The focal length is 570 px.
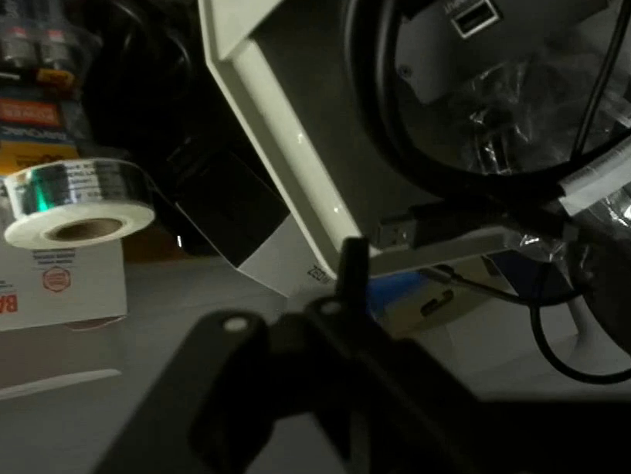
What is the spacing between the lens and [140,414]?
92 millimetres

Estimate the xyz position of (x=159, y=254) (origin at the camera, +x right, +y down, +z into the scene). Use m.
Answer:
(-0.103, 0.012, 0.396)

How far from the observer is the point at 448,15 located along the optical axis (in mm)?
186

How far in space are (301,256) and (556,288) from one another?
0.168 m

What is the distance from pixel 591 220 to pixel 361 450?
8.15 inches

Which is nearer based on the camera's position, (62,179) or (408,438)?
(408,438)

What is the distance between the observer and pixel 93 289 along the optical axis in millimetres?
345

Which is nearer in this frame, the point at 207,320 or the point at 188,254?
the point at 207,320

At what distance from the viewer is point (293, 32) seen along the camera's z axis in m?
0.213

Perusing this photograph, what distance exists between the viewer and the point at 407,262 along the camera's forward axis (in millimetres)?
221

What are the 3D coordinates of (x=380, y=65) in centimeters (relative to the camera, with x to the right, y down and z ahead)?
(1.8, -4.7, 15.6)

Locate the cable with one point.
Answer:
[492, 188]

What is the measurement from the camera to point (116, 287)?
0.352 m

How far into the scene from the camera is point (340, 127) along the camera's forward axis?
21.5cm

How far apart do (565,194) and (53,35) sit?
0.747 ft

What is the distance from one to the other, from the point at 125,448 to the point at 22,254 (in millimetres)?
274

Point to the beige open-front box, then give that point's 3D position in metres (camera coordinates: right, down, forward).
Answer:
(283, 148), at (-0.011, -0.033, 0.214)

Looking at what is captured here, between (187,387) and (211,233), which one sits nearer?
(187,387)

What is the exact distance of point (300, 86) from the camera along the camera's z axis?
0.209m
